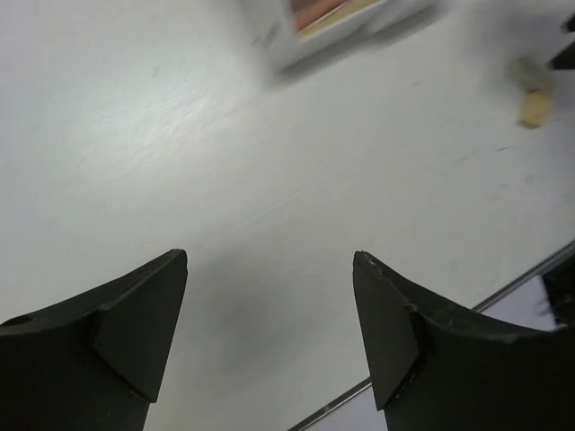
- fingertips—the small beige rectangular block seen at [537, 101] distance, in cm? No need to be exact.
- About 40 cm straight-line.
